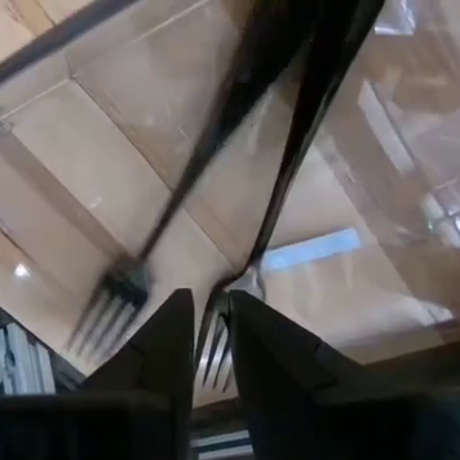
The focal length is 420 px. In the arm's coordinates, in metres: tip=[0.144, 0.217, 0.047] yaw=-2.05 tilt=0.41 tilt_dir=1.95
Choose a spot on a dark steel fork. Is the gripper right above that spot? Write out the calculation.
Dark steel fork: at (281, 184)
Spot straight below the gripper: (247, 193)
Error right in the image ≈ 0.011 m
Error up in the image ≈ 0.005 m
Image right, in the arm's axes = (cos(yaw), sin(yaw)) = (cos(-2.05), sin(-2.05)) = (-0.461, -0.887)
Image up, in the arm's axes = (-sin(yaw), cos(yaw)) = (0.887, -0.461)
Move = error right × image right + error up × image up = 0.011 × (-0.461, -0.887) + 0.005 × (0.887, -0.461) = (-0.001, -0.012) m
New position = tip + move = (0.144, 0.217) + (-0.001, -0.012) = (0.143, 0.205) m
Distance to move = √((-0.001)² + (-0.012)²) = 0.012 m
Lined up (within 0.02 m)? 0.012 < 0.02, so yes
